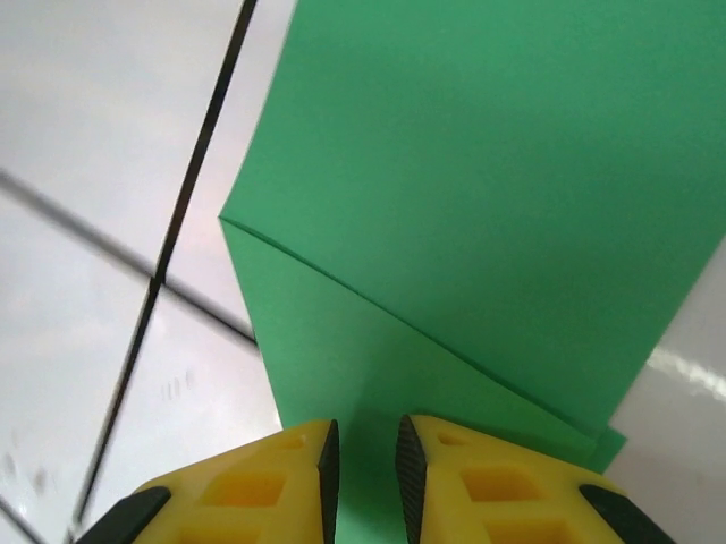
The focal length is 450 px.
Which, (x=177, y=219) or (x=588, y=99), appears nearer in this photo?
(x=588, y=99)

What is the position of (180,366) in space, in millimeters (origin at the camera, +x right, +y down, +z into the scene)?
(-48, 24, 117)

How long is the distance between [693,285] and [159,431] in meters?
0.127

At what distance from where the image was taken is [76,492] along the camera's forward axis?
5.32 inches

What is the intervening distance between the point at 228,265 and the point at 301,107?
0.041m

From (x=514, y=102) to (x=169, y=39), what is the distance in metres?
0.088

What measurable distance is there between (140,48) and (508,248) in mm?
108

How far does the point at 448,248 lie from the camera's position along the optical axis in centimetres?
8.8

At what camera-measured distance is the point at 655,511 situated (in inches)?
3.06

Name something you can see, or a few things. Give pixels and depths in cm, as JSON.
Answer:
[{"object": "green paper", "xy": [489, 169], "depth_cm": 8.4}]

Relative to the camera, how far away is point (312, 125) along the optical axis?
98 millimetres

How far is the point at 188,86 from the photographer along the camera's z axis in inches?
4.39

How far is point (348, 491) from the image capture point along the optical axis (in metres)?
0.098

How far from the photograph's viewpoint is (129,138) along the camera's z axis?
12.0 cm

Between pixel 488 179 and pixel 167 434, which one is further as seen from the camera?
pixel 167 434

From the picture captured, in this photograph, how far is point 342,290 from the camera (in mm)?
97

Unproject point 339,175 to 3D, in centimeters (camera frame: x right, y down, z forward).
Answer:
(-0.5, -2.2, 9.6)

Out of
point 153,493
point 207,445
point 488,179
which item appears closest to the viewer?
point 153,493
